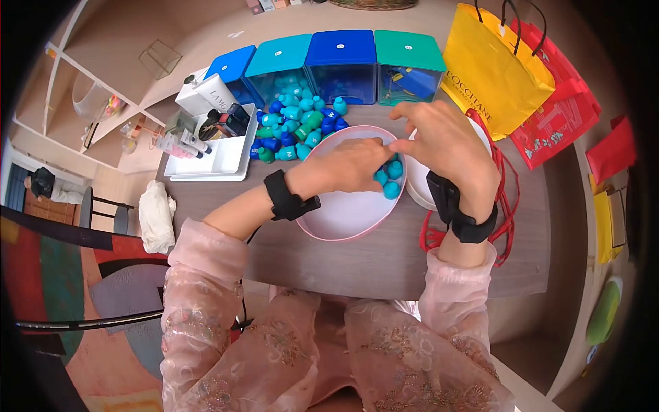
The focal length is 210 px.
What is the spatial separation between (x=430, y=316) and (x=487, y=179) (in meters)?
0.196

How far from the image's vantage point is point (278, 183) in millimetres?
228

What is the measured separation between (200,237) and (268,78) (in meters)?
0.412

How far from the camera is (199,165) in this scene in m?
0.443

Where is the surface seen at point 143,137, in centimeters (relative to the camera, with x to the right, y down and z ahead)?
(-158.2, -68.9, 128.1)

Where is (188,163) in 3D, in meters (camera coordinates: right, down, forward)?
(-0.339, -0.132, 0.450)

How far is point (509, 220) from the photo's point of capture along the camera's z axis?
10.98 inches

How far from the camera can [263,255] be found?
1.271 ft

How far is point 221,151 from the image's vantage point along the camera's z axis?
42.6 centimetres

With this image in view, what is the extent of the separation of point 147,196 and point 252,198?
0.417 m

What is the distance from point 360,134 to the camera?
323 millimetres

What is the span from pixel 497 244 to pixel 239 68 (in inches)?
24.27

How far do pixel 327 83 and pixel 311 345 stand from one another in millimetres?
503

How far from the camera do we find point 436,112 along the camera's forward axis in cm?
15.4

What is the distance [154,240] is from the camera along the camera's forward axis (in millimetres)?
390

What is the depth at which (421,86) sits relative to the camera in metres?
0.302

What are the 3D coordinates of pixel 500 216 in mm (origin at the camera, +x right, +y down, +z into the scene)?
(340, 3, 294)
